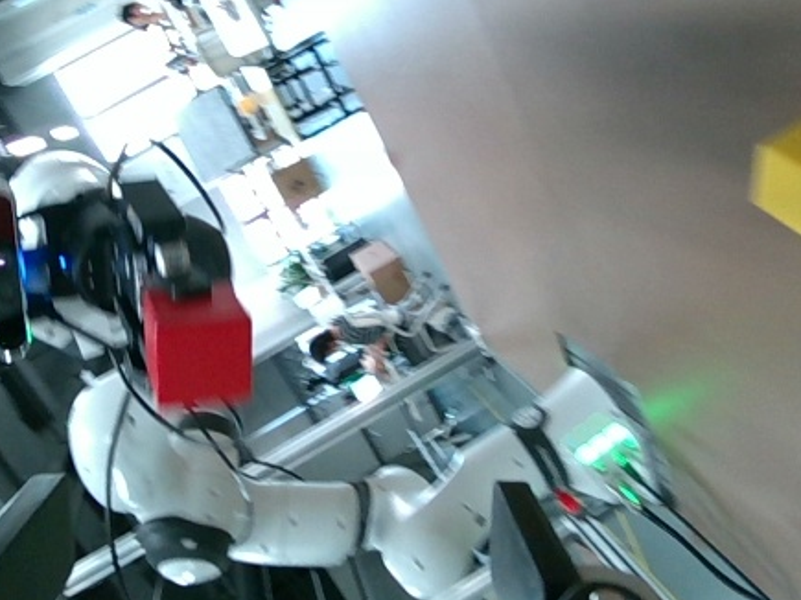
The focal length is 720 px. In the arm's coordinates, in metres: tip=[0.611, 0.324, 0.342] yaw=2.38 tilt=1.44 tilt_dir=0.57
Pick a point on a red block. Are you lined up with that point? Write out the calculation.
Red block: pixel (197, 339)
Going straight down, the gripper lands: right of the picture
Gap right in the picture ≈ -0.066 m
Gap up in the picture ≈ -0.222 m
Picture right, in the arm's axes = (cos(yaw), sin(yaw)) = (cos(2.38), sin(2.38)) = (-0.724, 0.690)
Picture up, in the arm's axes = (-sin(yaw), cos(yaw)) = (-0.690, -0.724)
Move = gap right × picture right + gap up × picture up = -0.066 × (-0.724, 0.690) + (-0.222) × (-0.690, -0.724) = (0.201, 0.115) m
New position = tip + move = (0.611, 0.324) + (0.201, 0.115) = (0.812, 0.439) m
Distance to move = √(0.201² + 0.115²) = 0.232 m
Lined up (within 0.02 m)? 0.232 ≥ 0.02, so no
